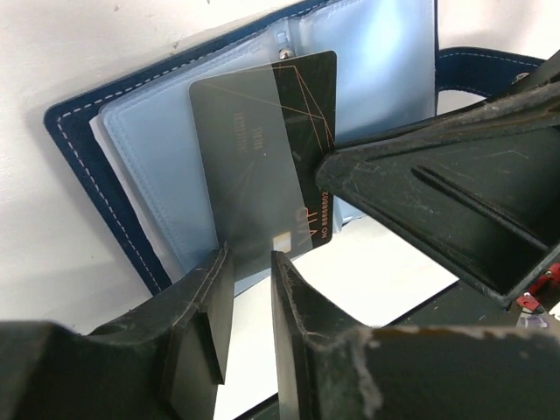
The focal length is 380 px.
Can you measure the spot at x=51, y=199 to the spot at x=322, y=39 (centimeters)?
10.7
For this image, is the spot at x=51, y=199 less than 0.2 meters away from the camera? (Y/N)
Y
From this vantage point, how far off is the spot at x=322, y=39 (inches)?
5.5
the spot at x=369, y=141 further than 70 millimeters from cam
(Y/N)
Y
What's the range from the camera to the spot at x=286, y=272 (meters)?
0.113
